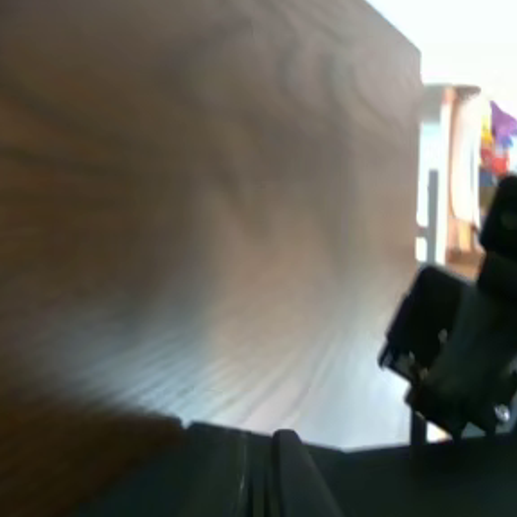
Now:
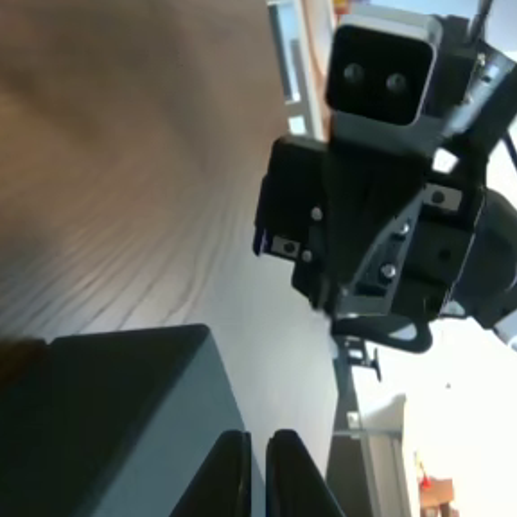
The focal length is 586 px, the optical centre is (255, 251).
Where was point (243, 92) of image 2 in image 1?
[385, 214]
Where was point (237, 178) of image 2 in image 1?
[364, 296]
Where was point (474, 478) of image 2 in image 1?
out of view
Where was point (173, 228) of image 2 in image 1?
[303, 334]
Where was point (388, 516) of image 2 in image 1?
out of view
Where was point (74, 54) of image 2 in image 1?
[266, 162]
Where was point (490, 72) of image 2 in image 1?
out of view
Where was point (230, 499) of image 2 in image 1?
on the gripper
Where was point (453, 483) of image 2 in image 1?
out of view
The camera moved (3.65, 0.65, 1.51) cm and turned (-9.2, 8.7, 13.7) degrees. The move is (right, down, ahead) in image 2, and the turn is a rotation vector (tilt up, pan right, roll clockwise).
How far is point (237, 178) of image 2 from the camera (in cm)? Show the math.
In image 1: (364, 296)
Lens distortion: small
Without the rotation = (364, 296) rotated by (9.2, -8.7, -13.7) degrees = (271, 186)
Disparity in x = 271 − 237 = 34 px
Pixels from centre = 271 − 255 = 16 px
Depth = (focal length × move right − pixels from centre × move ahead) ÷ disparity = (586 × 3.65 − 16 × 1.51) ÷ 34 = (2138.9 − 24.16) ÷ 34 = 2114.74 ÷ 34 = 62.2 cm
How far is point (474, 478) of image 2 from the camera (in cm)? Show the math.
In image 1: out of view, so can't triangulate
Estimated depth ≈ 333.5 cm
